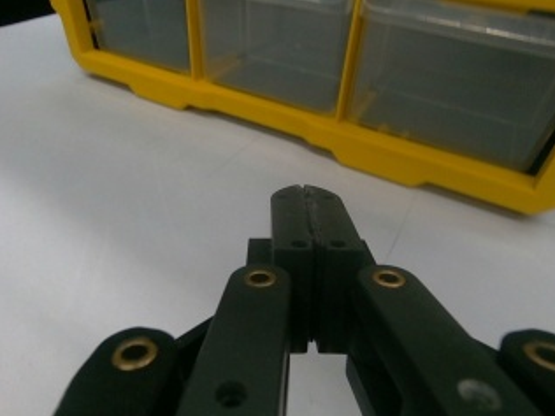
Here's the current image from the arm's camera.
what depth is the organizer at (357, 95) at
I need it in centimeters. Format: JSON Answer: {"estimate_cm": 23.7}
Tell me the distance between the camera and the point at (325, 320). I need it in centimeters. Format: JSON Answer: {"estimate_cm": 8.7}
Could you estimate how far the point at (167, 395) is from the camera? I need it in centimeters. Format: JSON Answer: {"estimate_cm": 5.4}
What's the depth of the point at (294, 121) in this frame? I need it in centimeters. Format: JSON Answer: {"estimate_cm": 25.8}
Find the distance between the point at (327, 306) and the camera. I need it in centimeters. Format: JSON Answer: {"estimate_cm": 8.6}
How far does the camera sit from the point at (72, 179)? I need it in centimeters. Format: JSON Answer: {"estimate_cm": 23.4}
